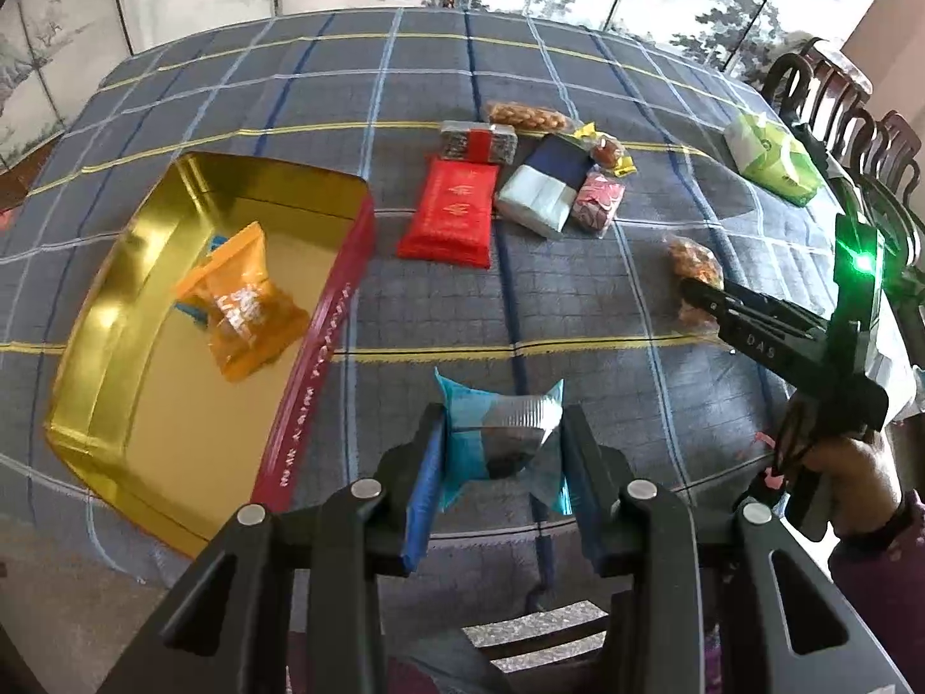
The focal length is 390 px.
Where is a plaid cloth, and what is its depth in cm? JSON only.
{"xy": [415, 74], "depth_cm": 36.7}
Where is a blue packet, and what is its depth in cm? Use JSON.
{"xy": [497, 438], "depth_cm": 10.3}
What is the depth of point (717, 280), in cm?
28.3
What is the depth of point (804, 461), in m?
0.189
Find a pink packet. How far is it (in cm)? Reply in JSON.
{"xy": [596, 199], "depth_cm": 28.9}
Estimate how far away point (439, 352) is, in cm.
23.4
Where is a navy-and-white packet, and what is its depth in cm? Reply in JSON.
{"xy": [548, 186], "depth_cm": 29.4}
